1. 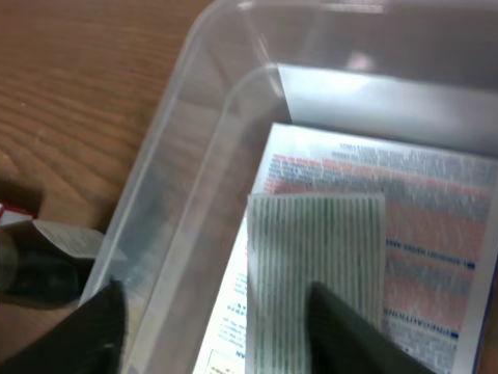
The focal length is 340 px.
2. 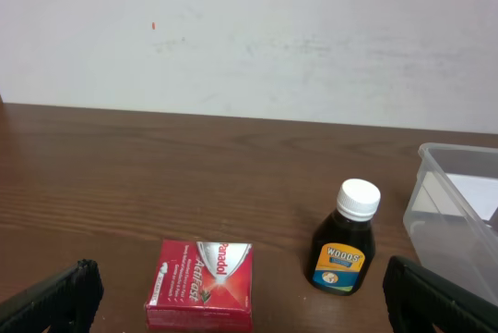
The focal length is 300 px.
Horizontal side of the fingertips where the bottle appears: right
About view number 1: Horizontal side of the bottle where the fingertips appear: right
